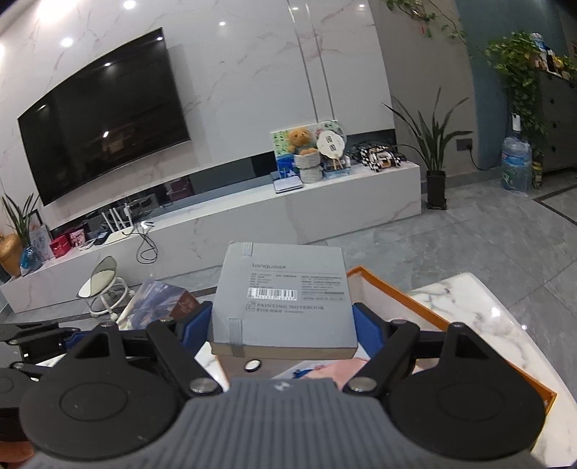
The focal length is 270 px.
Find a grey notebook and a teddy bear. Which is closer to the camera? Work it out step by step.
Grey notebook: pixel (283, 298), depth ≈ 13.6 cm
Teddy bear: pixel (299, 137), depth ≈ 139.1 cm
Depths: 13.6 < 139.1
Closer: grey notebook
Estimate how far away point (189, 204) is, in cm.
160.0
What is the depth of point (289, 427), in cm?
4.6
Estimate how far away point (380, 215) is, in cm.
147.7
